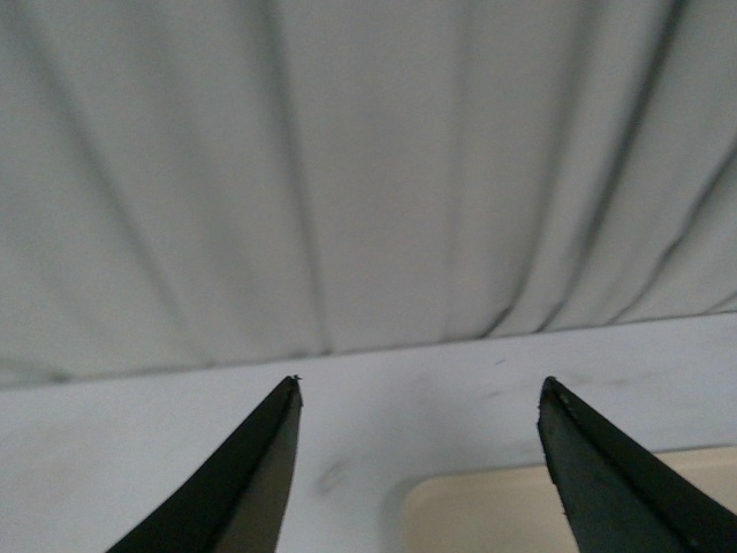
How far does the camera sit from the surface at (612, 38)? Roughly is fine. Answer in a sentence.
That's 263 mm.
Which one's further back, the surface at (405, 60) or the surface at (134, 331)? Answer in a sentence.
The surface at (134, 331) is more distant.
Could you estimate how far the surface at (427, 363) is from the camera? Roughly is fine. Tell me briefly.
Depth: 464 mm.
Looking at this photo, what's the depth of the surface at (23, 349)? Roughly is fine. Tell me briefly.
Roughly 424 mm from the viewpoint.
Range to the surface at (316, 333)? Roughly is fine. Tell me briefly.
431 mm.
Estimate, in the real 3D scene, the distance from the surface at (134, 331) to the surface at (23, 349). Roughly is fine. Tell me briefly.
Straight line: 112 mm.
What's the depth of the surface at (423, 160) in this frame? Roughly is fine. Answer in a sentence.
It's about 298 mm away.
